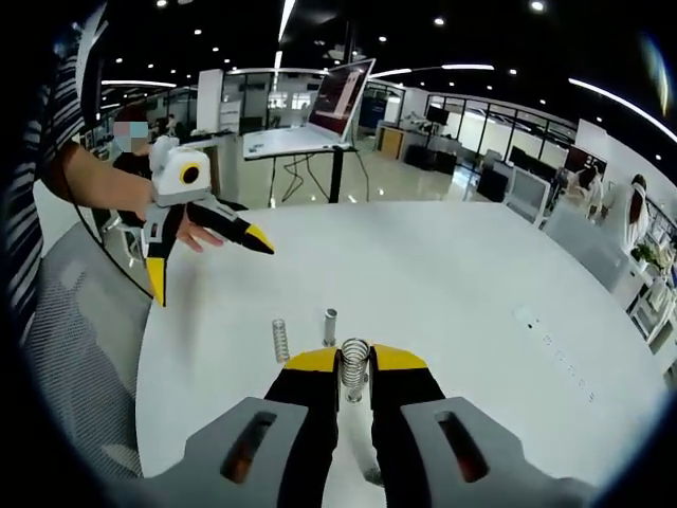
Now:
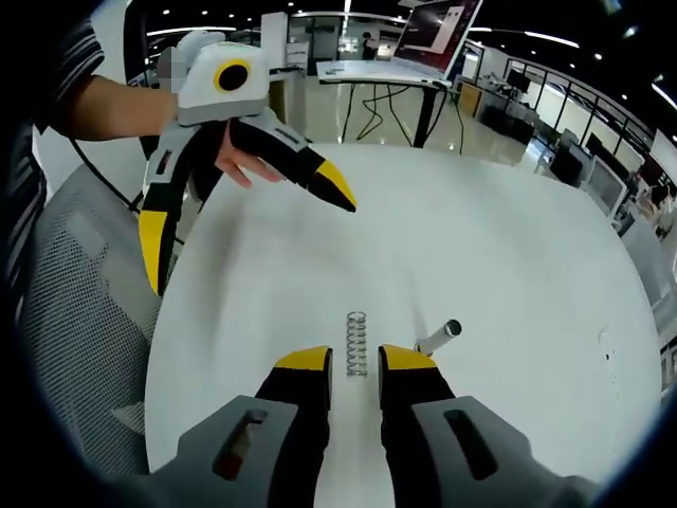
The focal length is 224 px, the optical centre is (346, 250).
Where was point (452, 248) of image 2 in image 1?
[350, 276]
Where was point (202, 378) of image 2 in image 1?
[184, 383]
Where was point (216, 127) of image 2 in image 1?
[179, 208]
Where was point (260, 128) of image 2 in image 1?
[207, 207]
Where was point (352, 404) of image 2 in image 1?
hidden
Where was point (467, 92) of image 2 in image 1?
[389, 136]
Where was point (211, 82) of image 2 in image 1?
[177, 178]
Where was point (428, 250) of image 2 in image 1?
[332, 280]
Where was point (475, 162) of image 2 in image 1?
[378, 207]
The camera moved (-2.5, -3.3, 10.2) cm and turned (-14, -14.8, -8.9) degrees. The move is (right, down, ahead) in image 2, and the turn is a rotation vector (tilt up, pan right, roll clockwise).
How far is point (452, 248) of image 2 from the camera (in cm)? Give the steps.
In image 1: (350, 276)
Lens distortion: too large to triangulate
Depth ≈ 24.1 cm
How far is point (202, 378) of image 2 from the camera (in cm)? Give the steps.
In image 1: (184, 383)
Lens distortion: too large to triangulate
Depth ≈ 13.4 cm
